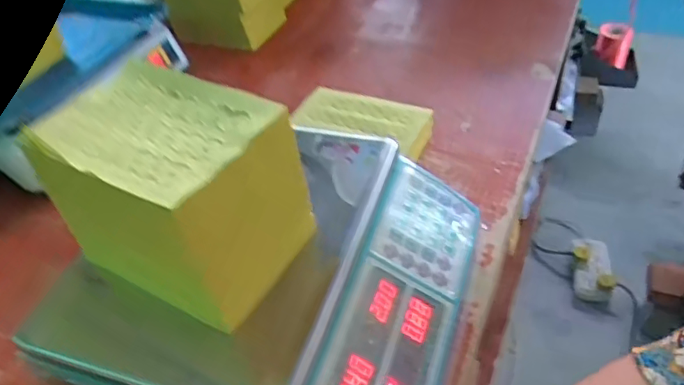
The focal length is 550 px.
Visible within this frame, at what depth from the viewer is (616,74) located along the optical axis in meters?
1.865

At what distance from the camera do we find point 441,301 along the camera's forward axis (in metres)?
0.474

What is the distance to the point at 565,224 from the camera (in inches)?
68.53

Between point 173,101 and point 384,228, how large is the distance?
208 mm

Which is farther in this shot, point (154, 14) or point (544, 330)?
point (544, 330)

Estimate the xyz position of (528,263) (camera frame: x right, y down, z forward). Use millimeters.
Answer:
(549, 208, 1610)

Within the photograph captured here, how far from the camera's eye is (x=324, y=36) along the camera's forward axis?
957 mm

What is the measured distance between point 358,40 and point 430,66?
152mm

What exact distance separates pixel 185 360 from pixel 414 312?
214 mm

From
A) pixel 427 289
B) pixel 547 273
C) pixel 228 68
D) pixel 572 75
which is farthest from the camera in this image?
pixel 572 75

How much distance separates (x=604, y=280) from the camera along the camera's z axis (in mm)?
1517

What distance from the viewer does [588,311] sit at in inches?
57.43

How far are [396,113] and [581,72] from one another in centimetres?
144.0

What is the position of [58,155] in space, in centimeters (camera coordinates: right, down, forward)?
(-19.2, -2.5, 37.0)

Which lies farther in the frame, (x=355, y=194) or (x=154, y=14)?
(x=154, y=14)

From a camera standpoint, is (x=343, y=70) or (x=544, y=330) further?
(x=544, y=330)

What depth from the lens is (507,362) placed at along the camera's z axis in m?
1.392

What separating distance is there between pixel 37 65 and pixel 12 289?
33.3cm

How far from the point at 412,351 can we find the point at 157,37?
0.600 meters

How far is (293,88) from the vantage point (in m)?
0.821

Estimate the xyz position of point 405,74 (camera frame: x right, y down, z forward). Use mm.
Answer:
(101, -187, 873)

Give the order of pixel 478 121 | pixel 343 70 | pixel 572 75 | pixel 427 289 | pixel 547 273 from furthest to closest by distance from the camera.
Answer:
pixel 572 75, pixel 547 273, pixel 343 70, pixel 478 121, pixel 427 289

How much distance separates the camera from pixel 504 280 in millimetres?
1141
